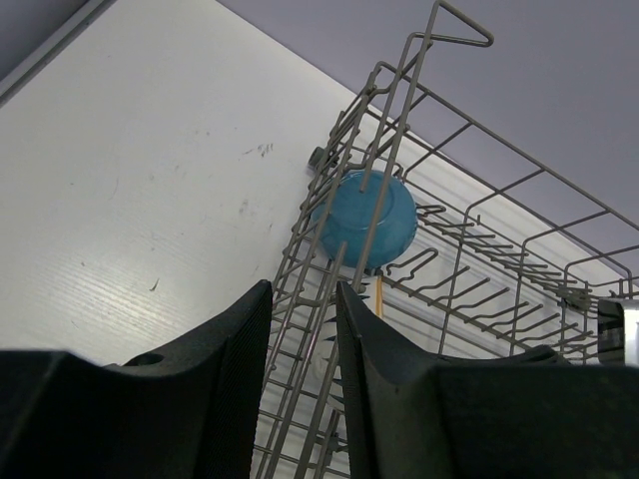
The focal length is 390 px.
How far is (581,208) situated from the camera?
605 mm

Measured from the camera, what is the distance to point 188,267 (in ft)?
1.361

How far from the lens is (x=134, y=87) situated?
17.83 inches

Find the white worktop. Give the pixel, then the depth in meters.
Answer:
(130, 190), 0.416 meters

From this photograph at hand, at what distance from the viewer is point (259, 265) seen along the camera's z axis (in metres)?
0.446

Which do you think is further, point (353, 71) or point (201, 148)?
point (353, 71)

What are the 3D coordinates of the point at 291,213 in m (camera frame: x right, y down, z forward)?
(-0.033, -0.036, 0.483)

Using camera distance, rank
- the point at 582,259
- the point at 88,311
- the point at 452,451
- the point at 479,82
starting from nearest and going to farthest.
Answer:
the point at 452,451, the point at 88,311, the point at 479,82, the point at 582,259

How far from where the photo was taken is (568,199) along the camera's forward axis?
1.962ft

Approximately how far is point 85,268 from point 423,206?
40.9 centimetres

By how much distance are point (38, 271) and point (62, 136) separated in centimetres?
14.7

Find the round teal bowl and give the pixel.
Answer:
(364, 222)

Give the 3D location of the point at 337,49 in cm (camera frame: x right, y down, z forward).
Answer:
(2.7, -26.2, 52.8)

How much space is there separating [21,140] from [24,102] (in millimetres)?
45

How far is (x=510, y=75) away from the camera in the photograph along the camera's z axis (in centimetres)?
47.3

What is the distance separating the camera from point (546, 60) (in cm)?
44.4

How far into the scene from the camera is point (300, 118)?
53.1cm

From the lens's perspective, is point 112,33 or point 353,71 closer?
point 112,33

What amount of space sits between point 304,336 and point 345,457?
0.366m
